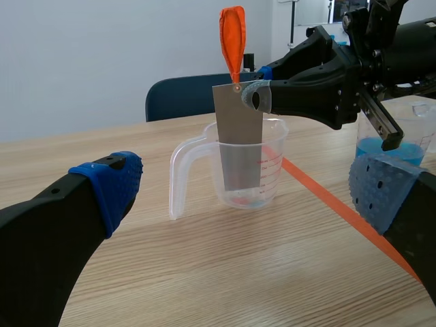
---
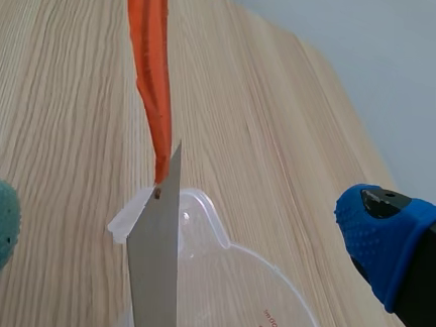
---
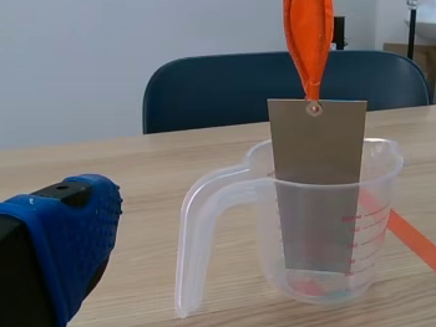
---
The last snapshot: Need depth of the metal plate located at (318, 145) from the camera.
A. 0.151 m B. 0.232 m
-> B
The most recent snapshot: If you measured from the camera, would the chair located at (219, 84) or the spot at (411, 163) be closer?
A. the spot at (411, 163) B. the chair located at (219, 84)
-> A
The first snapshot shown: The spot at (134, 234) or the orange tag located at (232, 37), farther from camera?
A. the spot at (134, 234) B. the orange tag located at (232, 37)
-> A
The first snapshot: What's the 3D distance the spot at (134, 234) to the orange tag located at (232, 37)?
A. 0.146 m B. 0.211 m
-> B
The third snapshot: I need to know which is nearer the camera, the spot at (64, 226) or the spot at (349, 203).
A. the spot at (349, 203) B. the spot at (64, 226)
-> B
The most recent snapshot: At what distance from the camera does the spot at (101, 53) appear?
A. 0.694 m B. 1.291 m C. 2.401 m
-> B
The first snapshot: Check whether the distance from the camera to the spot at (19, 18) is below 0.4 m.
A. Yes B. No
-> B
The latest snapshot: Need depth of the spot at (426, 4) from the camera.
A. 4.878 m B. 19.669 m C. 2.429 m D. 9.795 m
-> C
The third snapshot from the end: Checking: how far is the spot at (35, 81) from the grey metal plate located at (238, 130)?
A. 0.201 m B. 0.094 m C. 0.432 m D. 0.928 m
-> D
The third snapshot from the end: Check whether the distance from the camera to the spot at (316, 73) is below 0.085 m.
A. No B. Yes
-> A
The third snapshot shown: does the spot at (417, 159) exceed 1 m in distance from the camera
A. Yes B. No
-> B
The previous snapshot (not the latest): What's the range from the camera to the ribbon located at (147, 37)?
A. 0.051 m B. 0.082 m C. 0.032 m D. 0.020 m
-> B
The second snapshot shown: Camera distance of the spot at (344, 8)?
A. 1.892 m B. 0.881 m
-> B
